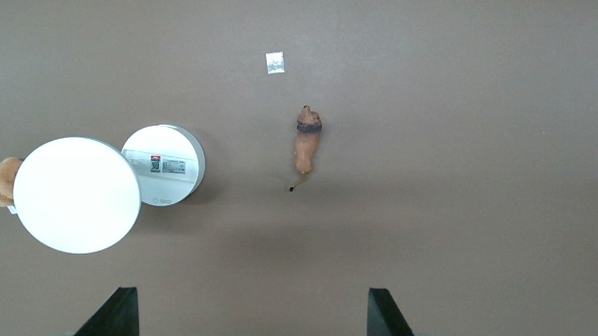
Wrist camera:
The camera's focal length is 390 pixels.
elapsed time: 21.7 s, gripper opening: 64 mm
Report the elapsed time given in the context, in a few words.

21.7 s

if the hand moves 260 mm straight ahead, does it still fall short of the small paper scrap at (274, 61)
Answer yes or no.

Yes

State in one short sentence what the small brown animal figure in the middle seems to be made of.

It seems to be made of plastic or rubber.

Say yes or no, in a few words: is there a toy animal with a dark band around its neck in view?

Yes, there is.

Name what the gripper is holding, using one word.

Nothing

